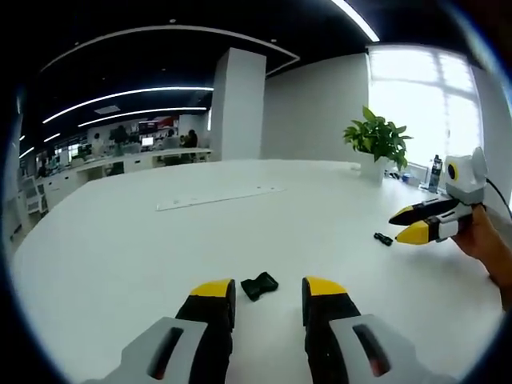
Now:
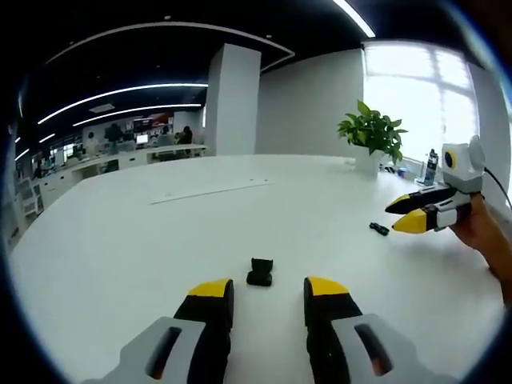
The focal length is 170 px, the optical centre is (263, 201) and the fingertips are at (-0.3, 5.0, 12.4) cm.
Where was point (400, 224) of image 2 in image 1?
[403, 235]
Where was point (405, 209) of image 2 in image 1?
[408, 220]
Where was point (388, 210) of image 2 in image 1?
[392, 222]
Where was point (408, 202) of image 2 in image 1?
[411, 213]
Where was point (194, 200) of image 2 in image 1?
[200, 207]
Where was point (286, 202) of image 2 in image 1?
[290, 211]
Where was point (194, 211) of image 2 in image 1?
[199, 219]
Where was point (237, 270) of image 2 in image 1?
[240, 277]
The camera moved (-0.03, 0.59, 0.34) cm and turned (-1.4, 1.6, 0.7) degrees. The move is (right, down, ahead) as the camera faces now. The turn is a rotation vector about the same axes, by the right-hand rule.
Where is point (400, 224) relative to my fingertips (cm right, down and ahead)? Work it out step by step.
Same point in image 1: (403, 235)
Lens distortion: too large to triangulate
Depth by eye ≈ 16.6 cm
Right of the camera ≈ 17.7 cm
Down from the camera ≈ 2.9 cm
Offset = (right, down, depth) − fingertips = (17.7, 2.9, 16.6) − (-0.3, 5.0, 12.4) = (18.0, -2.1, 4.2) cm
Between the fingers? no
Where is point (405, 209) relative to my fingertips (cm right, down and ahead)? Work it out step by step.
Same point in image 1: (408, 220)
Lens distortion: too large to triangulate
Depth by eye ≈ 20.1 cm
Right of the camera ≈ 22.5 cm
Down from the camera ≈ 1.2 cm
Offset = (right, down, depth) − fingertips = (22.5, 1.2, 20.1) − (-0.3, 5.0, 12.4) = (22.8, -3.8, 7.7) cm
Between the fingers? no
